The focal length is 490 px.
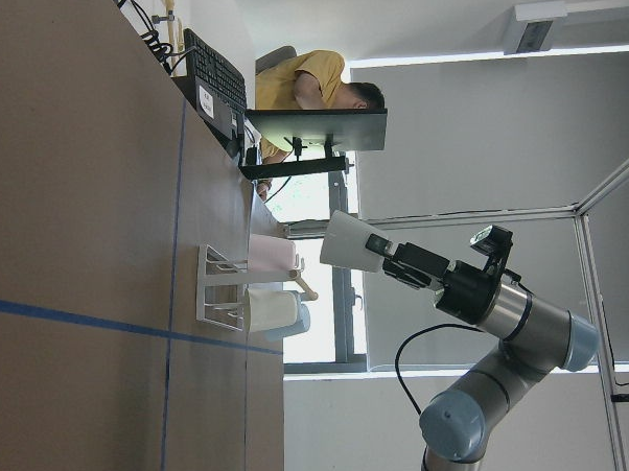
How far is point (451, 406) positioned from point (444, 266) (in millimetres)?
188

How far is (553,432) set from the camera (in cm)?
224.1

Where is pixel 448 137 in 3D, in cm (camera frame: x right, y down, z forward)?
(79.0, -57.8, 285.9)

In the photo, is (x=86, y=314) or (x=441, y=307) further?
(x=441, y=307)

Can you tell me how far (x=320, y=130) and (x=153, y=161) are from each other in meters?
0.577

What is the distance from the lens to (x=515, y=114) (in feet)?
9.260

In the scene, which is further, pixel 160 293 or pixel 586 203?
pixel 586 203

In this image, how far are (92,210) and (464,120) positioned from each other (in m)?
2.663

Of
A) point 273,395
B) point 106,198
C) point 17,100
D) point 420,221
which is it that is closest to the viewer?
point 17,100

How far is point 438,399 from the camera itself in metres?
0.623

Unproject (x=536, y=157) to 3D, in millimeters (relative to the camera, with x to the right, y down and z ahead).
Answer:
(1260, -445, 2748)

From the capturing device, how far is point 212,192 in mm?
942

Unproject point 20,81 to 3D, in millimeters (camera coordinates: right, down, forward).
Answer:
(-267, -140, 445)

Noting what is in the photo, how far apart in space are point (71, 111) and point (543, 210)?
132.2cm

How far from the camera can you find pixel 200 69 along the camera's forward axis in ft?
3.793

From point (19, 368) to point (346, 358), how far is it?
96.67 inches

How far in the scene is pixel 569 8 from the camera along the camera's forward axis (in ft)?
7.792

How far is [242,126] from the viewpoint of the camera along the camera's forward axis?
1362mm

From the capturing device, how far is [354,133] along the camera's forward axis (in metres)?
1.235

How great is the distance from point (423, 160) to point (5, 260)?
104.09 inches

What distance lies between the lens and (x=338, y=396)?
2.440m

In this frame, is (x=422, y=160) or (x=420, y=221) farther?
(x=422, y=160)

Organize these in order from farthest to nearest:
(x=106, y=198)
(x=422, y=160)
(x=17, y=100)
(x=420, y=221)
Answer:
(x=422, y=160), (x=420, y=221), (x=106, y=198), (x=17, y=100)
